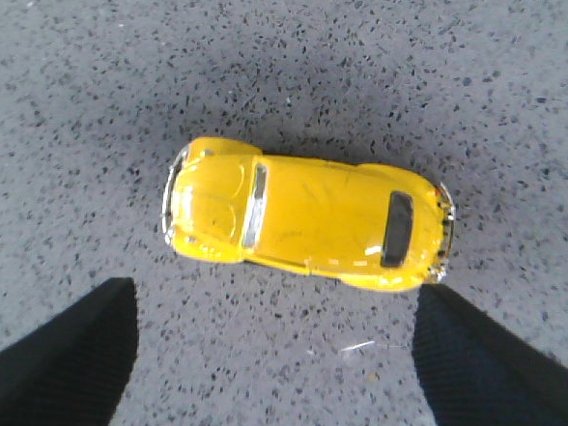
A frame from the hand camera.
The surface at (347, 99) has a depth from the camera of 20.2 cm.
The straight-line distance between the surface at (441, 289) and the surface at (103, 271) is 15.1 cm.
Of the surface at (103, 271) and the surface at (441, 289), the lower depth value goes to the surface at (441, 289).
